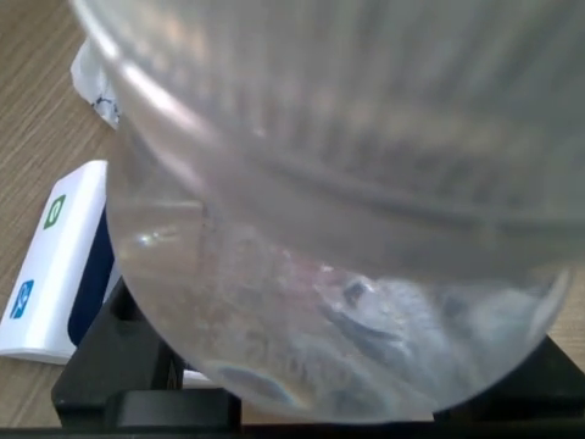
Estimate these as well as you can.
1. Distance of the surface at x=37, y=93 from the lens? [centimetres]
Approximately 21.2 cm.
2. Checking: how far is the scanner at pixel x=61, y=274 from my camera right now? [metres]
Estimated at 0.162 m.
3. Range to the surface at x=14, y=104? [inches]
The depth is 8.0 in.
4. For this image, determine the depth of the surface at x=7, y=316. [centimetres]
About 17.4 cm from the camera.
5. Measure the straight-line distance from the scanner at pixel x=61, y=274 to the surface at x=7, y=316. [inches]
Approximately 1.7 in.
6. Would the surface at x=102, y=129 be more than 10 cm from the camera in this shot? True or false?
True
